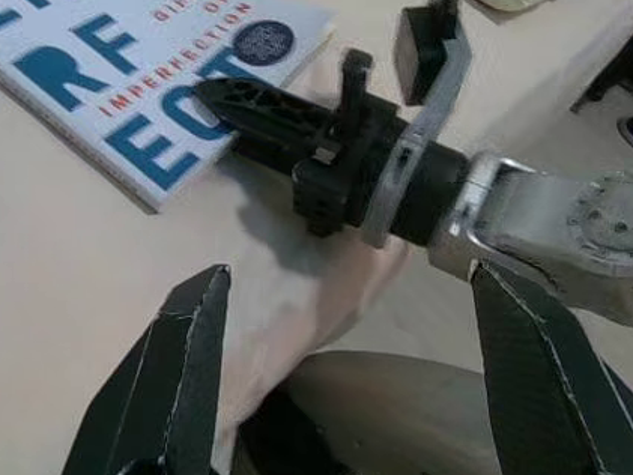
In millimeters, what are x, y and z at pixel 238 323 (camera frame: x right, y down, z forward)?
(-33, 36, 257)

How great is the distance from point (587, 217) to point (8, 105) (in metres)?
0.247

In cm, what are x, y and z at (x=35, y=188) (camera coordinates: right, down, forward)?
(-11.3, -1.9, 23.9)

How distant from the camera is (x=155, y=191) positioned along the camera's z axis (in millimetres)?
253

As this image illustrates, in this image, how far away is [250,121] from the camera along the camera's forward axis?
0.932 ft

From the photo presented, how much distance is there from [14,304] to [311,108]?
157mm

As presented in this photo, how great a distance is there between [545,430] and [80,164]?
0.726ft

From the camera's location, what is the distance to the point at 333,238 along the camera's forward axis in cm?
30.3

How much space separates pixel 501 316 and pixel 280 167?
0.678 feet

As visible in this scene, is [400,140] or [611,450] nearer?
[611,450]

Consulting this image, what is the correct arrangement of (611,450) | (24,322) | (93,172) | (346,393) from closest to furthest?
1. (611,450)
2. (24,322)
3. (93,172)
4. (346,393)

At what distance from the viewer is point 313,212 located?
0.292 meters

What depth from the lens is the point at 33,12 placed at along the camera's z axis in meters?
0.281

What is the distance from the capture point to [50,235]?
0.231 meters

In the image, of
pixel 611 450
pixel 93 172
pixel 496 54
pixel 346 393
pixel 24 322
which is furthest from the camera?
pixel 496 54

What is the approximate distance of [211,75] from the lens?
11.81 inches

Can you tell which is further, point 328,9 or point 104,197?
point 328,9

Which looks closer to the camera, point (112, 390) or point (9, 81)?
point (112, 390)

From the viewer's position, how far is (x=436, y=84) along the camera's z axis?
294 mm

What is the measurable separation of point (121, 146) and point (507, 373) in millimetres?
207

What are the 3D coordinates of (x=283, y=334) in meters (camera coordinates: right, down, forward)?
(-0.016, 0.045, 0.285)

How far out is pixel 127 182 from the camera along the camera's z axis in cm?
25.4

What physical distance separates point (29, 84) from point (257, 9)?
149 millimetres
